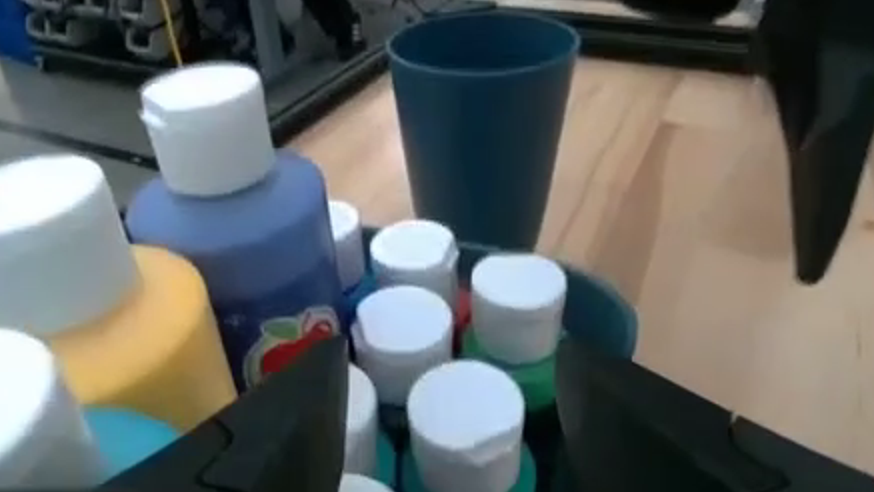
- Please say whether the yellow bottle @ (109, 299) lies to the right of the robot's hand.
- No
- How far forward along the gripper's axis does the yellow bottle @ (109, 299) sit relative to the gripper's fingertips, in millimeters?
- Approx. 8 mm
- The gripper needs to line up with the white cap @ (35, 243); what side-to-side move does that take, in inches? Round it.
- 3 in left
